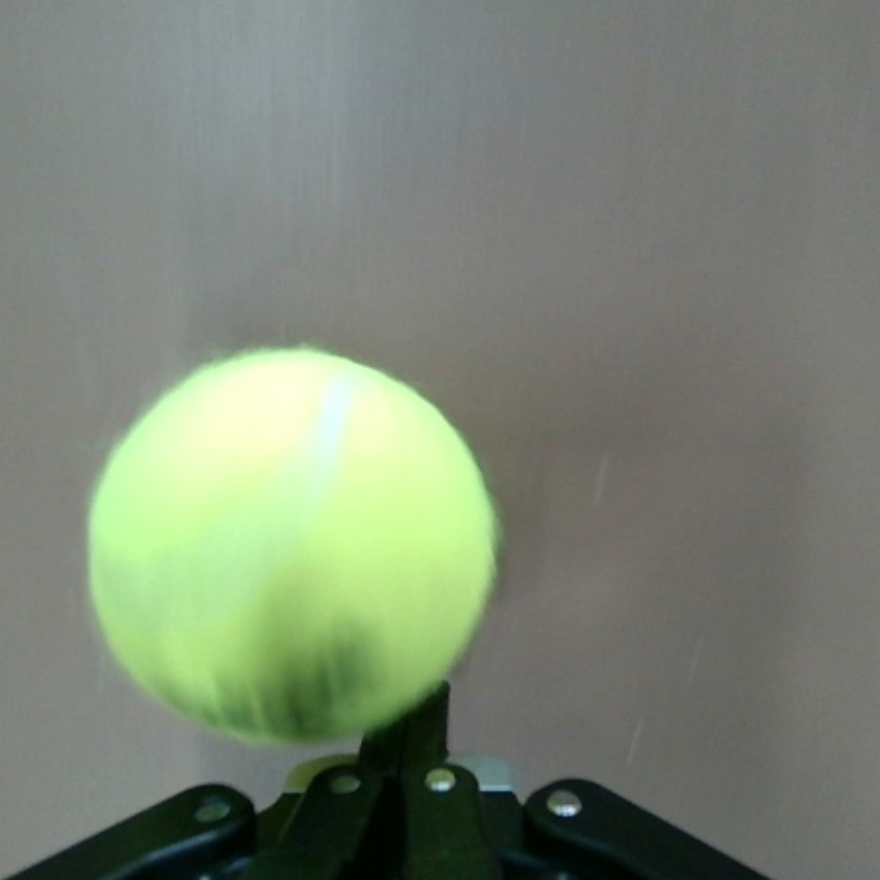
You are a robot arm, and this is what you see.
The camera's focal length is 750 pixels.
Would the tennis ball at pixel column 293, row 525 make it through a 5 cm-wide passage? nope
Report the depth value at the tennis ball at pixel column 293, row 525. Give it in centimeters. 13.5
